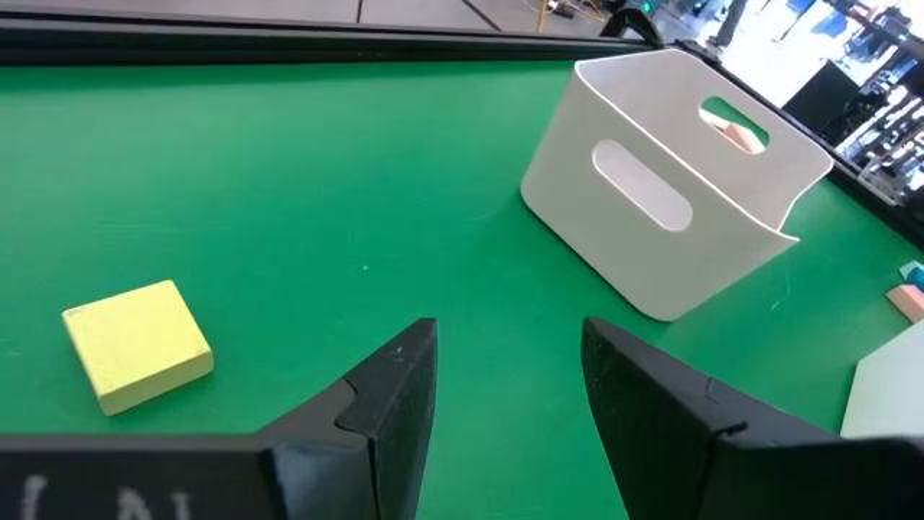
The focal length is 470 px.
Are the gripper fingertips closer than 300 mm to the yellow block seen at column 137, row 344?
Yes.

